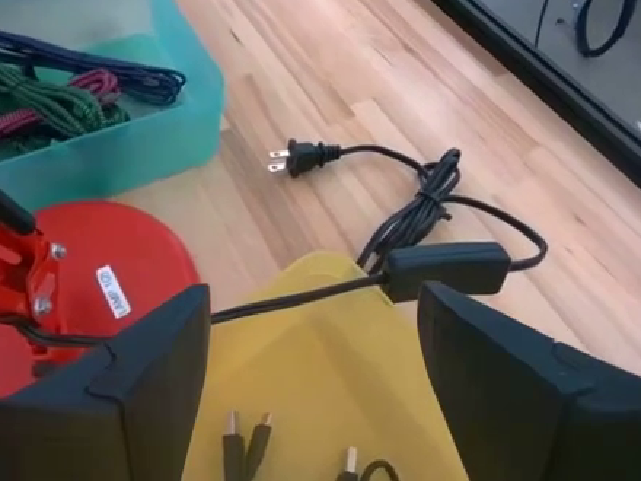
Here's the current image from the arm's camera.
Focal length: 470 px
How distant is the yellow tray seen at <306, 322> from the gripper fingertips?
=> About 17.8 cm from the yellow tray seen at <306, 322>.
